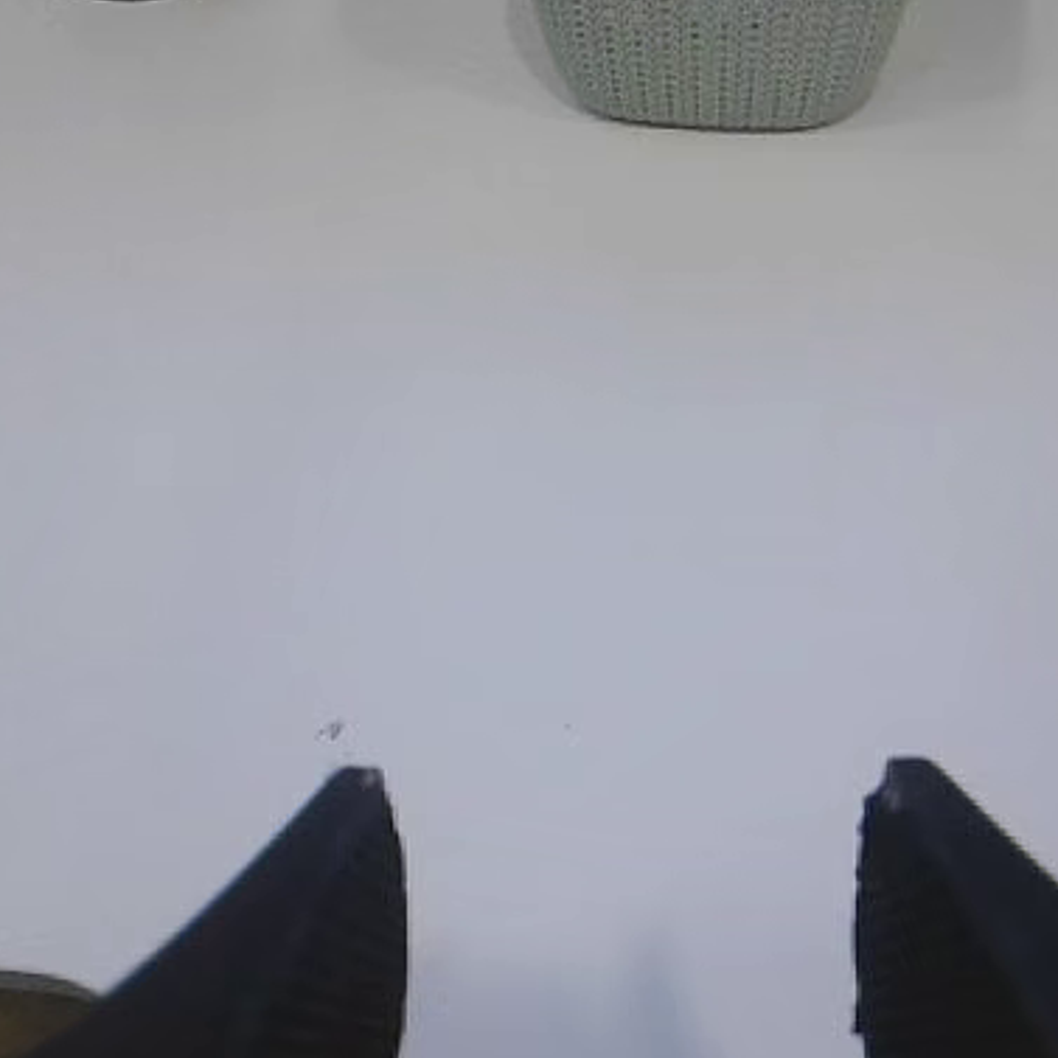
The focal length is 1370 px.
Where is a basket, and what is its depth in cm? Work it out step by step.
Location: (719, 21)
Opposite edges: (537, 12), (905, 12)
Size in pixels = 905 - 537 = 368 px
Real size: about 13.4 cm
Depth = focal length * real size / size in pixels = 1370 * 13.4 / 368 = 49.9 cm
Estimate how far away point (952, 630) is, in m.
0.402
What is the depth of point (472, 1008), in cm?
34.0
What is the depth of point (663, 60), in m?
0.507
